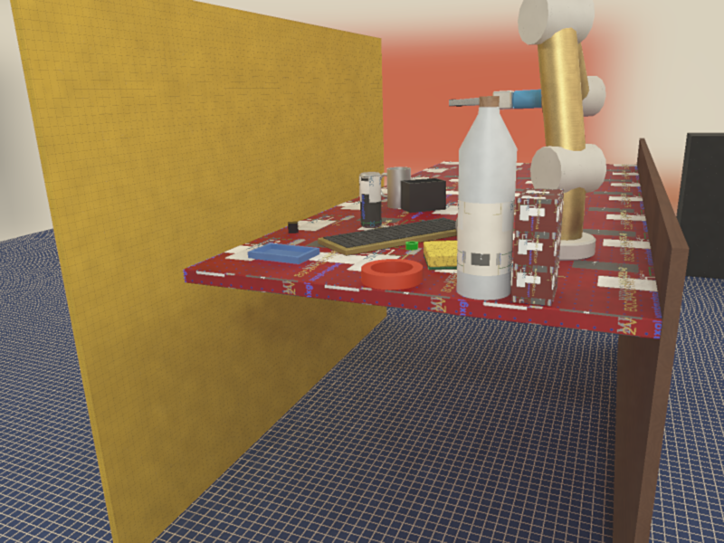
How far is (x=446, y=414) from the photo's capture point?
2180 millimetres

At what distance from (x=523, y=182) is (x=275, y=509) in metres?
1.379

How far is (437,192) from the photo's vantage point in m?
1.625

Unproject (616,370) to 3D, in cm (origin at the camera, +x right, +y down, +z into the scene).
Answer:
(109.2, 42.5, 247.9)

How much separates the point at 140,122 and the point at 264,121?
560 mm

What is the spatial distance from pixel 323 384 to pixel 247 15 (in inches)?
56.69

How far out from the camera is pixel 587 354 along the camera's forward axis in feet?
8.660

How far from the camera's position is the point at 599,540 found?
155.0cm

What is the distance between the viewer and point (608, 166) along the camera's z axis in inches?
95.41

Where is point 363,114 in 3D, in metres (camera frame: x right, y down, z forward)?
(0.006, -0.721, 2.654)

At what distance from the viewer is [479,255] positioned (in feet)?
2.968

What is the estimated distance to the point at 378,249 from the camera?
1.237 m

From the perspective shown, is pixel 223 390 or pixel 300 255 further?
pixel 223 390

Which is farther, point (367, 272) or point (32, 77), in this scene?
point (32, 77)

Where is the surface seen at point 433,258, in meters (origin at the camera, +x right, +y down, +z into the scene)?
(0.133, -0.024, 1.079)

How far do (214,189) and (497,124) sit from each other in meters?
1.062

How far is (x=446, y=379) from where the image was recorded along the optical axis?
2449 mm

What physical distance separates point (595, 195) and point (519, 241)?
1.041 meters

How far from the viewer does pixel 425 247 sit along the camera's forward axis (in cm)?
113.9

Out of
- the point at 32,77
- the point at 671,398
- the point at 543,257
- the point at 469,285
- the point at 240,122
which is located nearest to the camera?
the point at 543,257

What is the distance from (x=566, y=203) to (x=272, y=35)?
4.102 ft

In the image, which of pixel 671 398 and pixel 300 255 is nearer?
pixel 300 255

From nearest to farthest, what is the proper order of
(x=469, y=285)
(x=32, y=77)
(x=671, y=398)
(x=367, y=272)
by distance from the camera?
(x=469, y=285) < (x=367, y=272) < (x=32, y=77) < (x=671, y=398)
